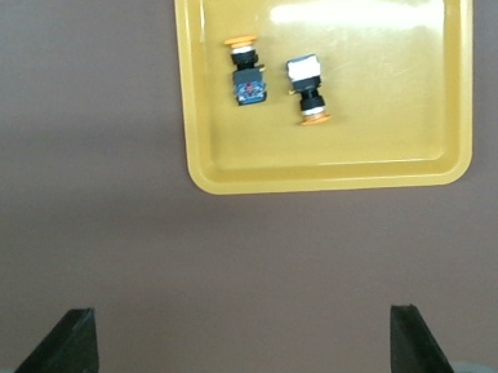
Q: Is there a yellow tray in this image? Return a boolean.
A: true
